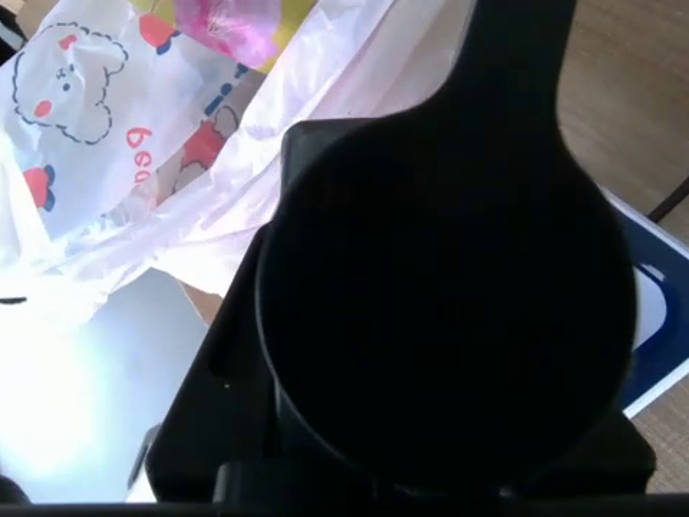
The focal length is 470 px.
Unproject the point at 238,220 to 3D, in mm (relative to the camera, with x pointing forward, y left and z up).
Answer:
(259, 59, 21)

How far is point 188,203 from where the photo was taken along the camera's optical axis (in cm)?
23.0

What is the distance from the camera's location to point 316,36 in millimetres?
210

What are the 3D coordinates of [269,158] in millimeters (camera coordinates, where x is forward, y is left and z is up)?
(226, 36, 48)

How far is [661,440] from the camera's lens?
193mm

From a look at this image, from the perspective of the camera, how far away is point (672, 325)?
0.193 metres

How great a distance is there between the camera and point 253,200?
0.247 m

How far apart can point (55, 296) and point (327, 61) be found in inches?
7.13

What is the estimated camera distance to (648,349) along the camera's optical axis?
0.195 metres

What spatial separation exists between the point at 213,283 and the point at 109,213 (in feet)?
0.328

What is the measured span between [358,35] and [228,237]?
0.426 ft

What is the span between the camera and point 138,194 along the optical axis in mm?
344

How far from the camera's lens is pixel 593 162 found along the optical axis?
0.231m

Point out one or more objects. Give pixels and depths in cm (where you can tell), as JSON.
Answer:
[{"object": "shopping bag", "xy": [79, 144]}, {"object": "scanner box", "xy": [688, 310], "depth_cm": 18.9}]
